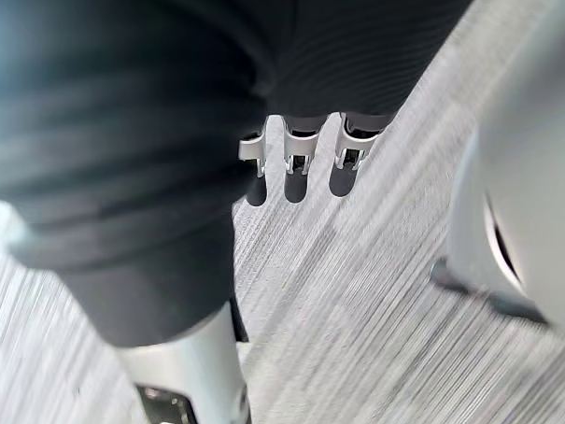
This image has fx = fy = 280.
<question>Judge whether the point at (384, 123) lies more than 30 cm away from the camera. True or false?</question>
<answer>false</answer>
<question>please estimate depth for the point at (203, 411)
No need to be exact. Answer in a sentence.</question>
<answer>From the lens, the point at (203, 411) is about 7 cm away.</answer>
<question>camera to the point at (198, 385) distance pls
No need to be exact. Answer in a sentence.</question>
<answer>The point at (198, 385) lies at roughly 7 cm from the camera.</answer>
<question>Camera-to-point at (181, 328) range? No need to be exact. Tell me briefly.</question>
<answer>The depth at the point at (181, 328) is 6 cm.</answer>
